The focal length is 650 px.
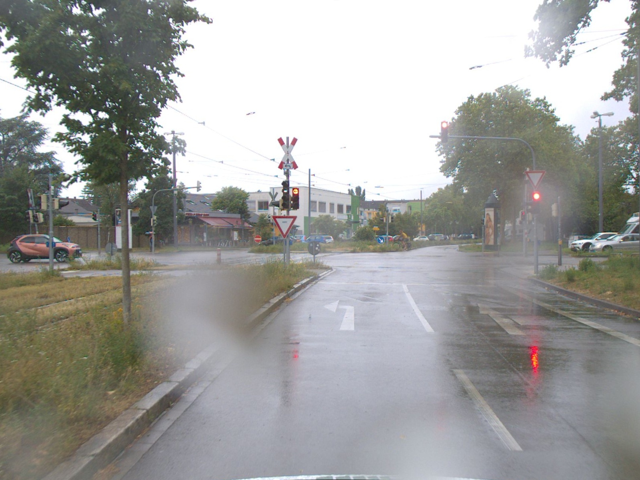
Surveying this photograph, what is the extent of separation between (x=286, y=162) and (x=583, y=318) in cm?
1560

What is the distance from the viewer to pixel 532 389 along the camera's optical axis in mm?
25794

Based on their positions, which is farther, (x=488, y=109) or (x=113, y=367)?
(x=488, y=109)

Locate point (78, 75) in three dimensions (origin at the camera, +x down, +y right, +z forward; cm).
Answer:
(-190, -291, 786)

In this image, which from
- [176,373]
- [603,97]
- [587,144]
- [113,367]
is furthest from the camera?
[587,144]

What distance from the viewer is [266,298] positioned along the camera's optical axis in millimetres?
14003

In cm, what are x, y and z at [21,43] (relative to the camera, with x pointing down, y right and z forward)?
(-204, -326, 711)

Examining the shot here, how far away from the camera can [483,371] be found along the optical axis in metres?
7.49

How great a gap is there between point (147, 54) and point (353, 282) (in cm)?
1398

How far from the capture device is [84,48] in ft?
24.5

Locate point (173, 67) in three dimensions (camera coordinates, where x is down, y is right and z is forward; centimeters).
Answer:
(-199, -177, 785)

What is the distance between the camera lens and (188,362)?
7.25m

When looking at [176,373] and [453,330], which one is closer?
[176,373]

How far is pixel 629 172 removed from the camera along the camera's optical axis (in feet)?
185

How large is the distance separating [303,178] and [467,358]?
60.4 feet

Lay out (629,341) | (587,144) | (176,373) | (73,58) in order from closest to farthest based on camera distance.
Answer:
(176,373) → (73,58) → (629,341) → (587,144)

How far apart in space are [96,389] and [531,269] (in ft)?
81.1

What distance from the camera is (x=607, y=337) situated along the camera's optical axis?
33.1 ft

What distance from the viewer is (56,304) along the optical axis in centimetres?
1406

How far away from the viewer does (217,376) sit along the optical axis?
7.09m

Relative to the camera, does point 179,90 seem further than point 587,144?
No

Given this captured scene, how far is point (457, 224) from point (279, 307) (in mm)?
14553

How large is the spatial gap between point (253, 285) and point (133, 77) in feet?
30.3
